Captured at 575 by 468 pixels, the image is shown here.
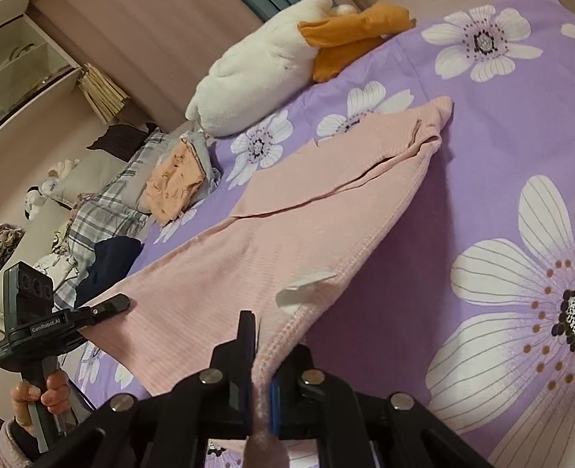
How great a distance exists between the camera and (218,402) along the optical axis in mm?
71

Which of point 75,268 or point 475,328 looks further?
point 75,268

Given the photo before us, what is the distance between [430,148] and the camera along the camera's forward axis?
0.965ft

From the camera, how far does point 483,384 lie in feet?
0.452

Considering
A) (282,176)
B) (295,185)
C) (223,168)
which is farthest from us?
(223,168)

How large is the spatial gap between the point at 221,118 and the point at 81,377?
81.8cm

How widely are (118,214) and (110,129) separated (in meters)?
0.870

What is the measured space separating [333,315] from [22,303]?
33.4cm

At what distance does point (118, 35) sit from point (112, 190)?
1.029m

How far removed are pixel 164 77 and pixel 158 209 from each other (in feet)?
3.664

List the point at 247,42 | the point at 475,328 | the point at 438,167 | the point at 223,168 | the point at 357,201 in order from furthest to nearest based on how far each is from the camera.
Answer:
1. the point at 223,168
2. the point at 247,42
3. the point at 357,201
4. the point at 438,167
5. the point at 475,328

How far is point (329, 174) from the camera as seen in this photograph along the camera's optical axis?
43.2cm

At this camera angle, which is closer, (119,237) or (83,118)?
(119,237)

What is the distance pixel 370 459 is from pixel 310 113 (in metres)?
0.656

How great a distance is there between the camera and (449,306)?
0.194 m

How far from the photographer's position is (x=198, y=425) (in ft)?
0.197

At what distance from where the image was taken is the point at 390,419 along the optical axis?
0.212 ft

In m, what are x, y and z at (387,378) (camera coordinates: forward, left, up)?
(0.187, -0.076, -0.106)

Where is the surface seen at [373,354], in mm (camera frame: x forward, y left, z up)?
(208, -70, -94)

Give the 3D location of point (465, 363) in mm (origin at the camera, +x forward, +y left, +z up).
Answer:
(156, -125, -86)

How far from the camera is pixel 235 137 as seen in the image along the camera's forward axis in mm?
810

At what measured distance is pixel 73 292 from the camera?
86.5 centimetres

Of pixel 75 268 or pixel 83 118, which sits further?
pixel 83 118
